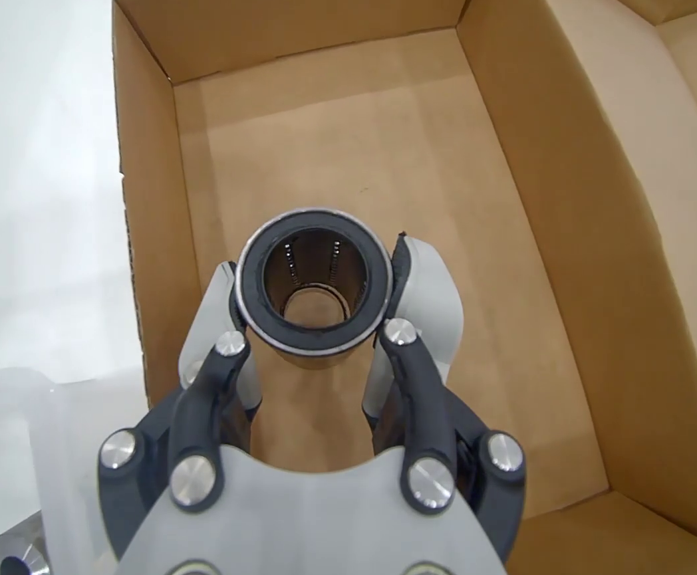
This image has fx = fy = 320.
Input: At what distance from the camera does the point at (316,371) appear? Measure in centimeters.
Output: The point at (316,371) sits about 18.0 cm away.
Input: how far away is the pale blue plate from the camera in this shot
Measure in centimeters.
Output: This image doesn't seem to have a pale blue plate in it.
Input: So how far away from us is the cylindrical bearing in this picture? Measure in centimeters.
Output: It's about 10.2 cm away.
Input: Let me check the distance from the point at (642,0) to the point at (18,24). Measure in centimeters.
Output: Straight line: 48.2 cm.
